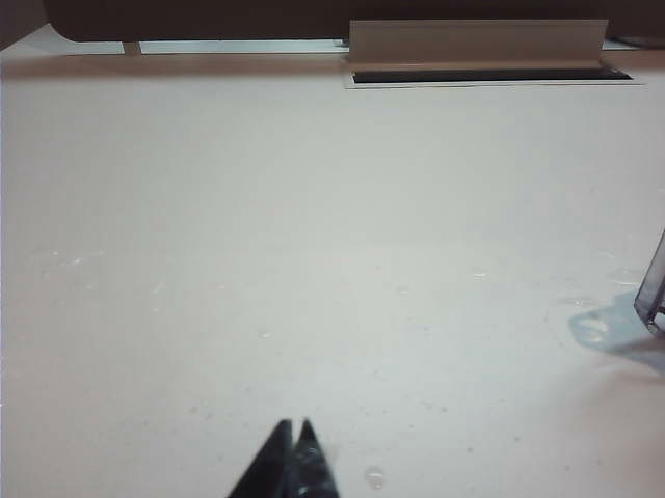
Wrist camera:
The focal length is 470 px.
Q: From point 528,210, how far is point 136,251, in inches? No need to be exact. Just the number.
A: 12
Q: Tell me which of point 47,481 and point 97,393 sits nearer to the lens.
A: point 47,481
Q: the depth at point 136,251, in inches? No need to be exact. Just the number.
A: 13
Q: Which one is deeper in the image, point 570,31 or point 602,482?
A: point 570,31
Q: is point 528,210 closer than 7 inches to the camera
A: no
